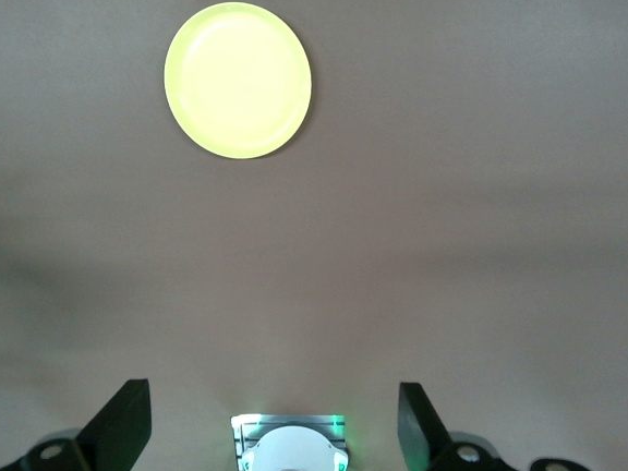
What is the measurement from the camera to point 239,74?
0.53 metres

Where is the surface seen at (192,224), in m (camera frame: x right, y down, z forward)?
(-0.175, -0.016, 0.605)

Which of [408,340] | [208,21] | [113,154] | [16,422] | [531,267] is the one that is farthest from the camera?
[16,422]

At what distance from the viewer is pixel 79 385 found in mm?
706

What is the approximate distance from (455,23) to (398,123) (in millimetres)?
133

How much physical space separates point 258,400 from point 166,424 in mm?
176

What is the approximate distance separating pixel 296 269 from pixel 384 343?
0.609ft

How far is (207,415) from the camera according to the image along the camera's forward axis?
720 mm

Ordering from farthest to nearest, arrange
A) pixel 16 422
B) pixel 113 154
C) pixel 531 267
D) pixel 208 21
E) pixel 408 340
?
pixel 16 422
pixel 408 340
pixel 531 267
pixel 113 154
pixel 208 21

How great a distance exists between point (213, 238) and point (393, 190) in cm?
26.5

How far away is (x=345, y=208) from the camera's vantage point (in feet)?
1.94

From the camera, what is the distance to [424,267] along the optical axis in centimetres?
61.8

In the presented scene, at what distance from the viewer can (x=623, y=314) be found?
2.080 ft

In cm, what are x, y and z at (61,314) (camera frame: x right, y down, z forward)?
(-40.3, 12.6, 66.0)

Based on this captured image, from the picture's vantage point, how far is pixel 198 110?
549mm

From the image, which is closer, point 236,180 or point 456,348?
point 236,180

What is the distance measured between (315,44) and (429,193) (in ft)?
0.80

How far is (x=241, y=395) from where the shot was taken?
0.70 m

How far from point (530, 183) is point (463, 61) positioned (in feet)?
0.61

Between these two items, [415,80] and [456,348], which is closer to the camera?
[415,80]

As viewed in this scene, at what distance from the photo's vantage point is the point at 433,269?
619 mm

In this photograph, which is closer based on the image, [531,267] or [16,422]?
[531,267]

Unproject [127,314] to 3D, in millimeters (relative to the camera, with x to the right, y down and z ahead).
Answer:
(-295, 125, 657)
